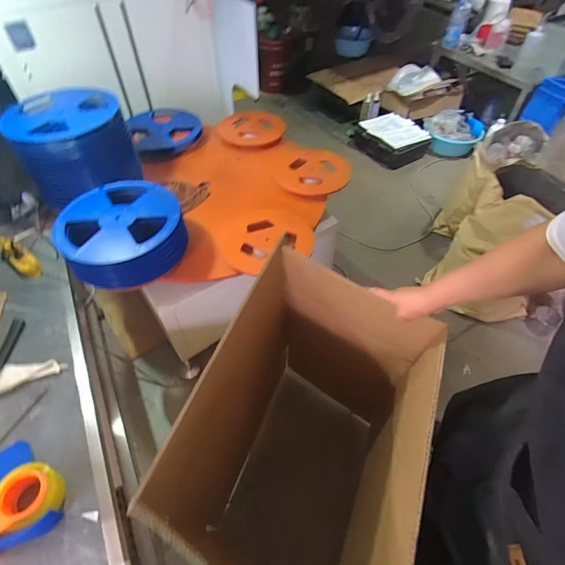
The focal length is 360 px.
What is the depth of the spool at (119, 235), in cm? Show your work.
Edge pixels: (51, 236), (188, 236)
Physical size ≈ 36.2 cm
Apparent size = 188 - 51 = 137 px
Depth = focal length × physical size / apparent size = 360 × 36.2 / 137 = 95.1 cm
